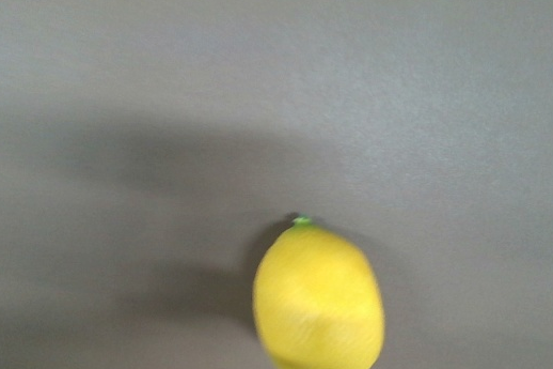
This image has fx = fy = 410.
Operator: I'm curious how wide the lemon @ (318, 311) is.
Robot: approximately 7.1 cm
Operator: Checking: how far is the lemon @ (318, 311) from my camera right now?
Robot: approximately 18.0 cm
